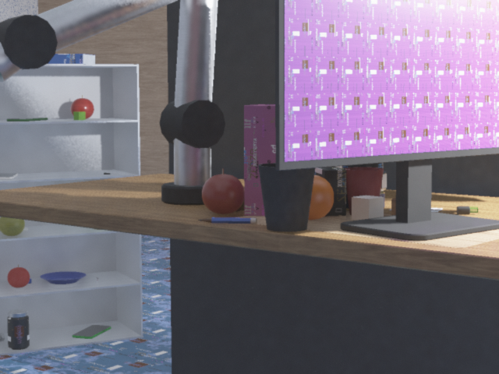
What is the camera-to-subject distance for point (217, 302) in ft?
8.097

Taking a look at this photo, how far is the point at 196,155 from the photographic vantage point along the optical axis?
182.5cm

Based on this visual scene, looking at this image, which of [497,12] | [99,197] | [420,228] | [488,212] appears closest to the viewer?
[420,228]

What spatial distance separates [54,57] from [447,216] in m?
1.925

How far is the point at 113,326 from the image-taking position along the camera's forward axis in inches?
136.26

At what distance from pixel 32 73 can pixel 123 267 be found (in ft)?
2.474

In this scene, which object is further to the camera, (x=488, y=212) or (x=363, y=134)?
(x=488, y=212)

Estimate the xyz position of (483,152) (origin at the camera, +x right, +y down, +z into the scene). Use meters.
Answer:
(0.382, -0.057, 1.576)

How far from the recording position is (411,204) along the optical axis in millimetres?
1487

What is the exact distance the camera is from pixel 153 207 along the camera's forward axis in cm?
177.9

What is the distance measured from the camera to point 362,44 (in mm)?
1379

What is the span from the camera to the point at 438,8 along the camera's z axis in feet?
4.848

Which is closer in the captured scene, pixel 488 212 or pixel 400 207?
pixel 400 207

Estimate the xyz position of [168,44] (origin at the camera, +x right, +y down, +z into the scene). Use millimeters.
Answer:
(-209, -371, 2498)

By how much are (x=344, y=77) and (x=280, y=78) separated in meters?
0.120

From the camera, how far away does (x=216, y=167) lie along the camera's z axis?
243.2 cm

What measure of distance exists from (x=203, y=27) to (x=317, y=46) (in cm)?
52.8
